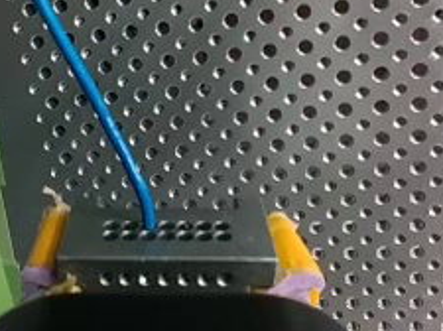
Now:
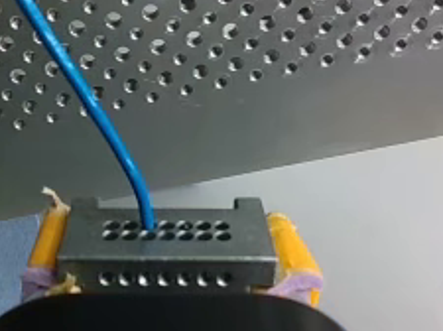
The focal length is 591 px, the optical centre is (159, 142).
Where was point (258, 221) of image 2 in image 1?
on the gripper
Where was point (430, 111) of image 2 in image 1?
out of view
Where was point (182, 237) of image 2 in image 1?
on the gripper
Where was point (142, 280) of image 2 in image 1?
moved
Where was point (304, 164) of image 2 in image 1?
out of view
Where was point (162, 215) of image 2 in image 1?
on the gripper
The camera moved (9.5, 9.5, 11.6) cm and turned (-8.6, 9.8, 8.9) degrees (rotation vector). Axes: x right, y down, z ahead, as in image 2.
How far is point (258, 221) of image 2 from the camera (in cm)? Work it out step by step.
Same point in image 1: it moves with the camera, so can't triangulate
Estimated depth ≈ 11.9 cm
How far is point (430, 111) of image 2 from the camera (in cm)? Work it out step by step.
Same point in image 1: out of view, so can't triangulate
Estimated depth ≈ 35.6 cm
